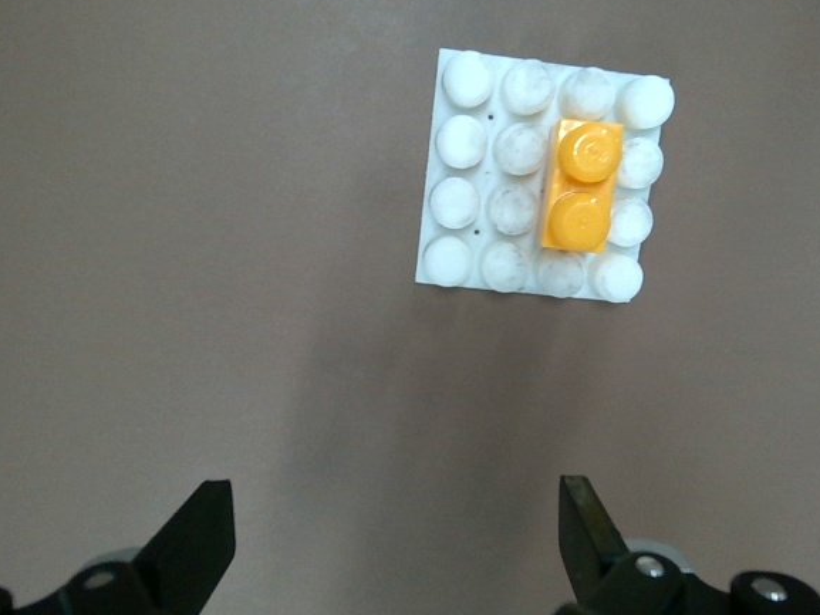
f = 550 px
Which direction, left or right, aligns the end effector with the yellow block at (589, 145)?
right

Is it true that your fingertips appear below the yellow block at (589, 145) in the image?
yes

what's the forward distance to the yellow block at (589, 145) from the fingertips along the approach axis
97 millimeters

